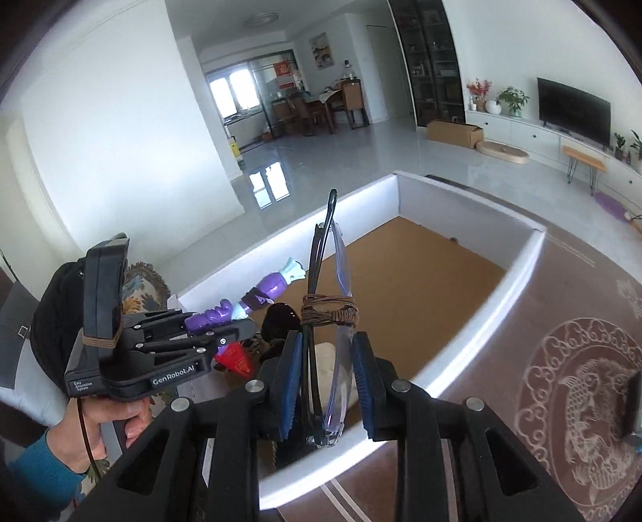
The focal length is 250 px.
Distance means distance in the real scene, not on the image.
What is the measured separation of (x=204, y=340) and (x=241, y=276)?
0.194m

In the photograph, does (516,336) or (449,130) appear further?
(449,130)

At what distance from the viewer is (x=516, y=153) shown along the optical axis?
5.622 ft

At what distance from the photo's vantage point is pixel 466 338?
18.3 cm

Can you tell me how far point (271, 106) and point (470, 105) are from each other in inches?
145.72

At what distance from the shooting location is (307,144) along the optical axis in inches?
138.43

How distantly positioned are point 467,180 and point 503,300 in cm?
193.2

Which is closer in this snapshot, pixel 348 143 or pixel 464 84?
pixel 464 84

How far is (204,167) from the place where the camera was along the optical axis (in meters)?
1.648

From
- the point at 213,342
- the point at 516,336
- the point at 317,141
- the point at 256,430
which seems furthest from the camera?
the point at 317,141

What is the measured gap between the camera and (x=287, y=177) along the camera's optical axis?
8.524ft

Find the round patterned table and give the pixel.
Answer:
(581,381)

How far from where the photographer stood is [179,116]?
125.3 centimetres

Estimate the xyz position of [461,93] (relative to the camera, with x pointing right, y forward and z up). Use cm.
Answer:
(161.6, 199.5, 213.7)

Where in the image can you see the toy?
(264,290)

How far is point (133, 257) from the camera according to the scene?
1.609 meters

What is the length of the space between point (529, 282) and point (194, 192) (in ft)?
6.812

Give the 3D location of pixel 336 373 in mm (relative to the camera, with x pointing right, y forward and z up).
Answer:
(6, 115, -48)

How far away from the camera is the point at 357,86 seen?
314.6cm
